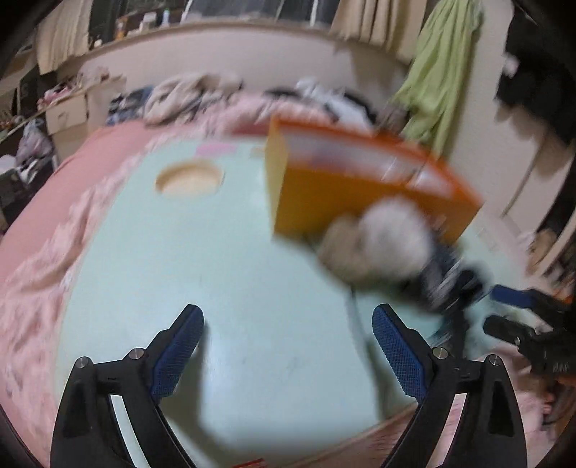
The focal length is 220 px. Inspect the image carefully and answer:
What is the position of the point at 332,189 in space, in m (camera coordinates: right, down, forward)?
(0.032, -0.038, 0.153)

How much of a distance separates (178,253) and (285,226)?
3.49 inches

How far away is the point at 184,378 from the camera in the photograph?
9.7 cm

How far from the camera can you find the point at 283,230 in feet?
0.59

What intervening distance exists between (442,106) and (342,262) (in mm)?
1129

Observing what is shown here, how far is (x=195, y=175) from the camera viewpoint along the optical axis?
24.4 cm

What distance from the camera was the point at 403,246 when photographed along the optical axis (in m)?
0.13

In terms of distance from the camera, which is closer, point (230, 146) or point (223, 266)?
point (223, 266)

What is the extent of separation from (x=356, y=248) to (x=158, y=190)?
209 mm

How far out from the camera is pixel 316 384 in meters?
0.11

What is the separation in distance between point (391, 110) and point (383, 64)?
384 millimetres

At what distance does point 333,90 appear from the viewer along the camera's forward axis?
1.07m

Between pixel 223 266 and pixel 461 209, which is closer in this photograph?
pixel 223 266

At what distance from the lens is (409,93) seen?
0.82m

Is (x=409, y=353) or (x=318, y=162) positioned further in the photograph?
(x=318, y=162)

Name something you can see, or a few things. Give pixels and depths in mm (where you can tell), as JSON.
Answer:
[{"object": "green cloth", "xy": [443, 72]}, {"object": "orange open box", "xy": [360, 180], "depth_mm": 149}, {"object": "pale green table", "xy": [216, 269], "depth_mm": 154}]

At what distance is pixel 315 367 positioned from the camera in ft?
0.38

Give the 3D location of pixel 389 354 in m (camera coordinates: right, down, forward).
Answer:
(0.047, 0.052, 0.085)
